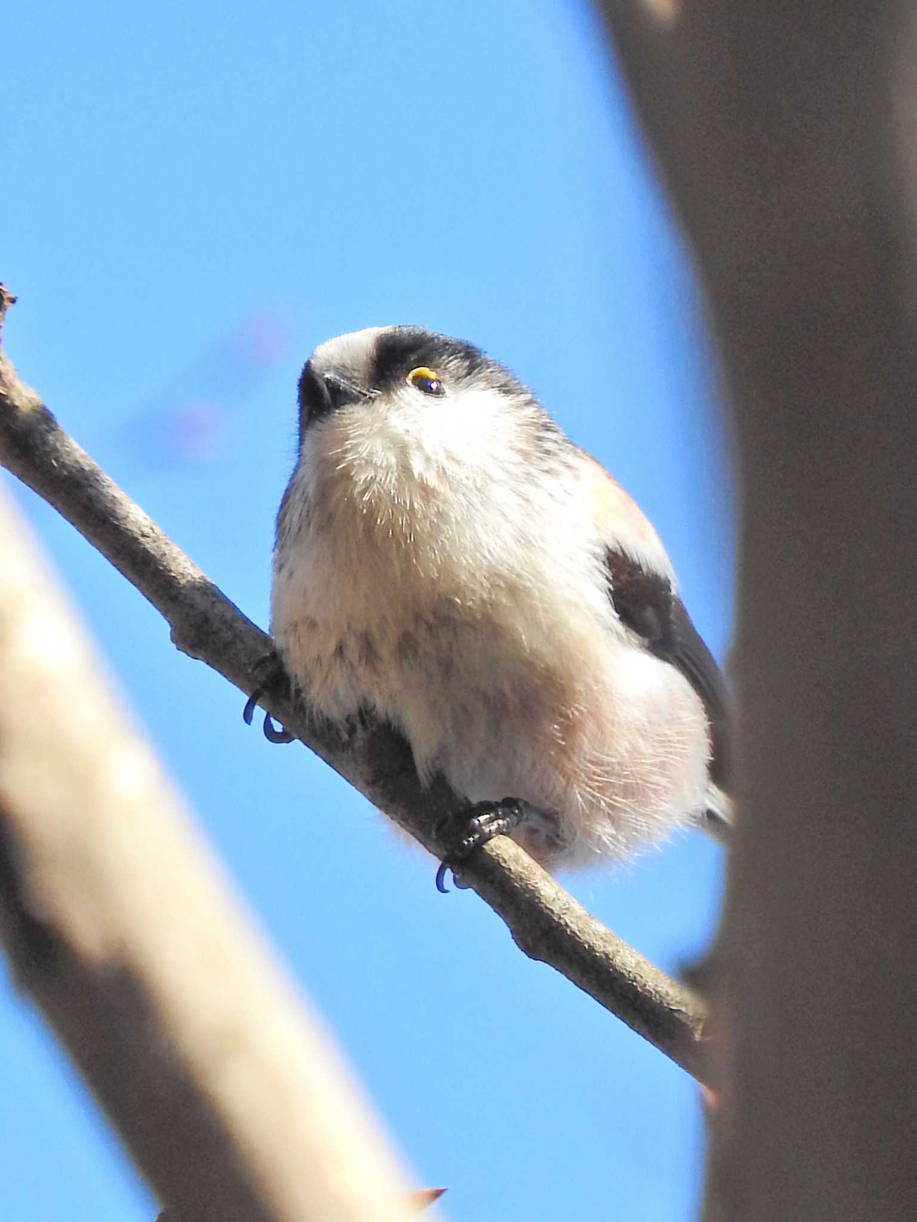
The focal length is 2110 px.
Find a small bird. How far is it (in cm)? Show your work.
Pixel: (493, 605)
Edge pixels: (312, 355), (659, 835)
Size in pixels = √((659 − 312)² + (835 − 355)²) = 592 px
Real size ≈ 6.2 cm
Distance = focal length × real size / size in pixels = 2110 × 6.2 / 592 = 22.1 cm
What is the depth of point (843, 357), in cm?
11.7
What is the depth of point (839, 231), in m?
0.117
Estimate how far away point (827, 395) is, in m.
0.117
